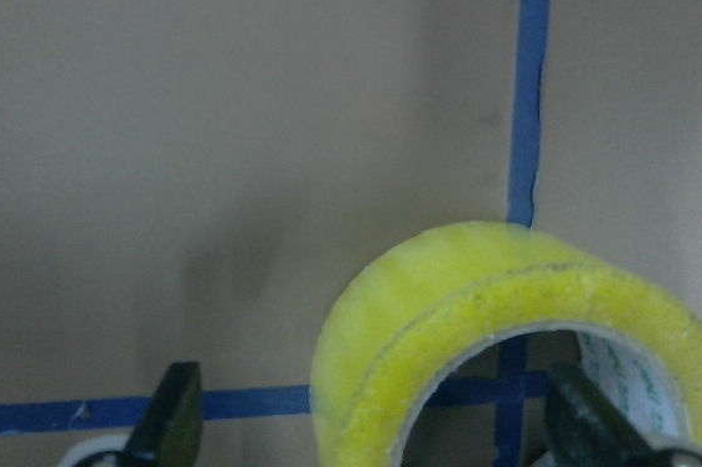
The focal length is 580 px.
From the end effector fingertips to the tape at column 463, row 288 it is 4.0 cm.
